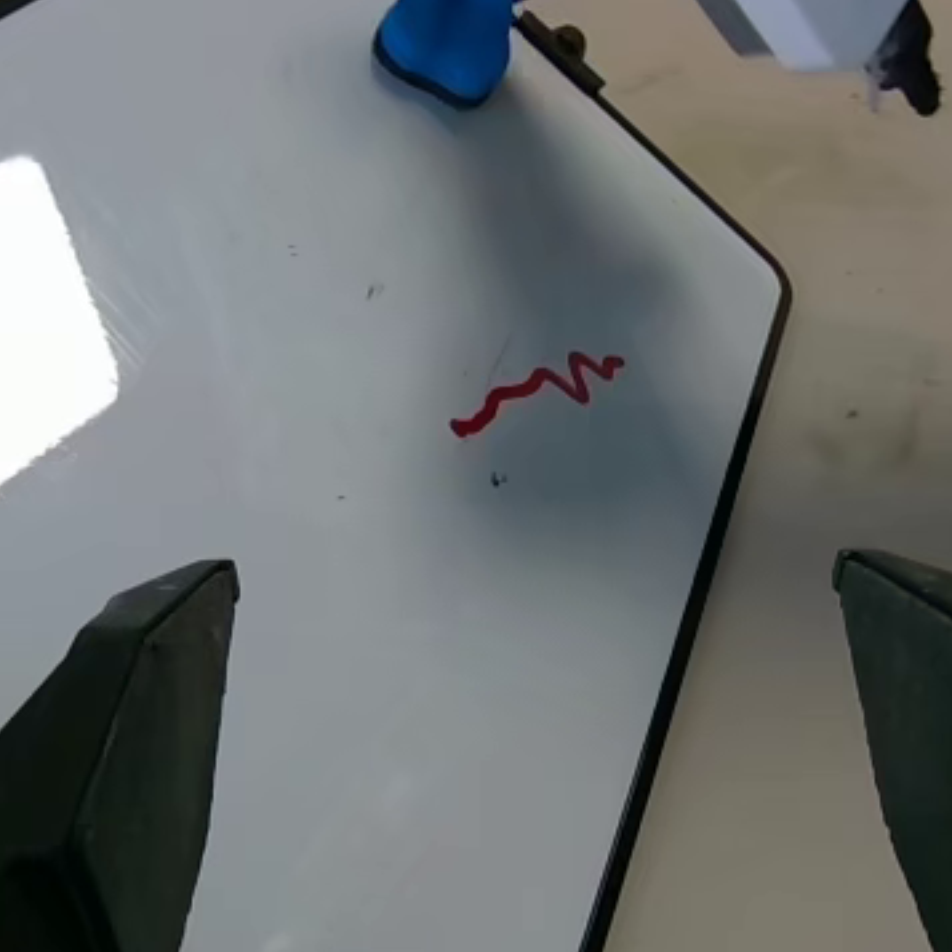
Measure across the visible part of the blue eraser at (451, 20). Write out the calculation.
True size: about 3.4 cm
Opposite edges: (387, 15), (509, 26)
Size in pixels = sqrt((509 - 387)^2 + (26 - 15)^2) = 122 px
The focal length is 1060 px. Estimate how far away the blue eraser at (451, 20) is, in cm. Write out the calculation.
Distance = focal length * true size / size in pixels = 1060 * 3.4 / 122 = 29.5 cm
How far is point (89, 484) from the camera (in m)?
0.181
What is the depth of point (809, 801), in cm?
21.5
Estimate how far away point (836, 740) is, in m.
0.225
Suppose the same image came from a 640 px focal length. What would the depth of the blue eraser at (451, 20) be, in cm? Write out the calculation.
Distance = focal length * true size / size in pixels = 640 * 3.4 / 122 = 17.8 cm
